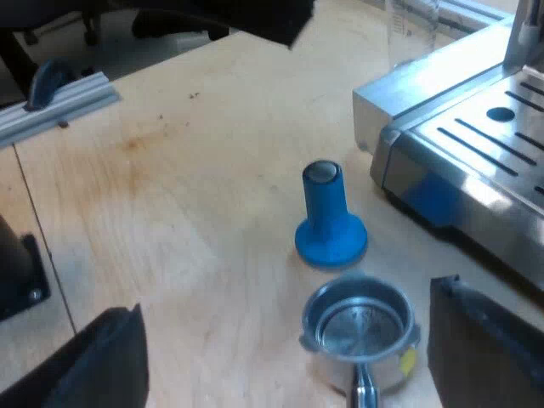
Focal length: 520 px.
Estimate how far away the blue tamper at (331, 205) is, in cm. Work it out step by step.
True size ~ 7.1 cm
Edge pixels: (331, 161), (331, 267)
Size in pixels = 267 - 161 = 106 px
Depth = focal length * true size / size in pixels = 520 * 7.1 / 106 = 34.8 cm
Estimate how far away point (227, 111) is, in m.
0.525
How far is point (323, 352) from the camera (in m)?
0.270
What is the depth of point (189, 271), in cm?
37.6
